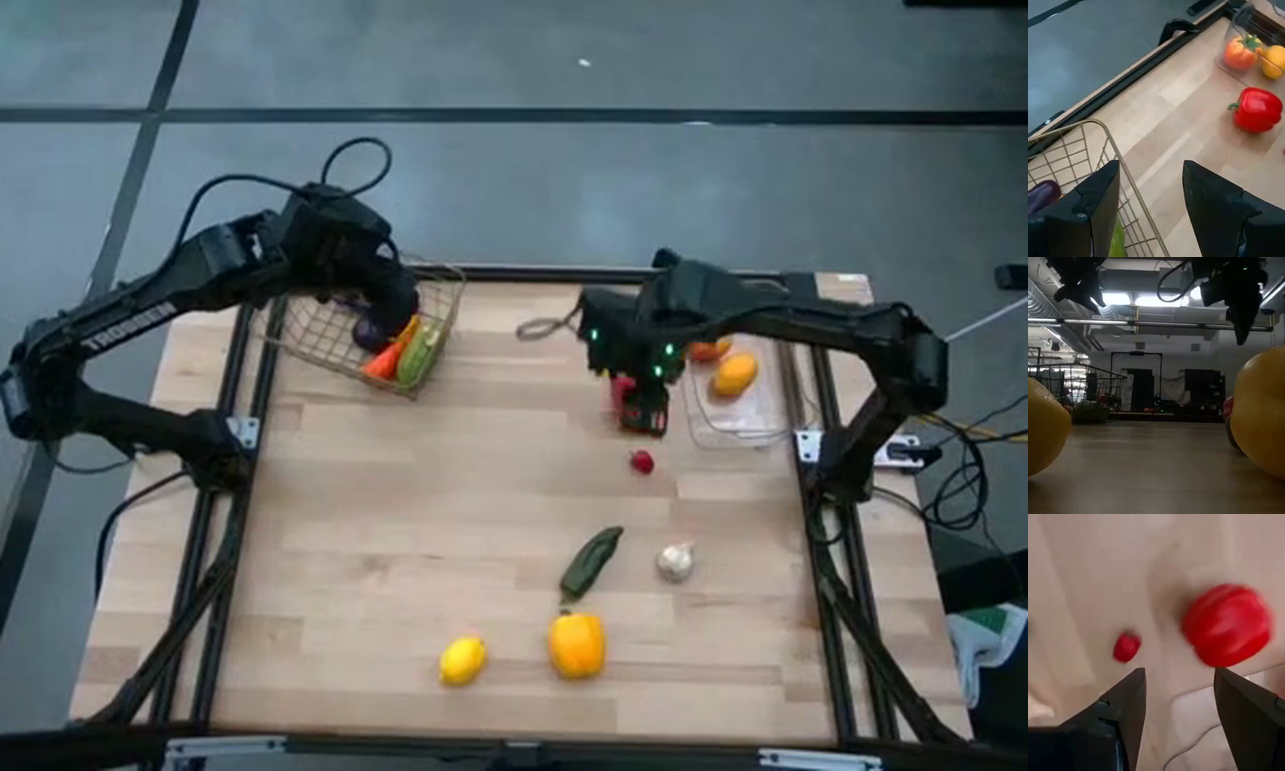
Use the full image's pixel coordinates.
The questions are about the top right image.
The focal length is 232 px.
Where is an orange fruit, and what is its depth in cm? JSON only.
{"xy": [1274, 60], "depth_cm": 50.3}
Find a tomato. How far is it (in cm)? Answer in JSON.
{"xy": [1240, 52], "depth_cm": 49.0}
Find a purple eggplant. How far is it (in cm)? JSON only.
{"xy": [1033, 198], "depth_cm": 32.2}
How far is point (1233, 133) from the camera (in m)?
0.459
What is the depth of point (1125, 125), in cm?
44.0
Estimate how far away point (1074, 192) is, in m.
0.074
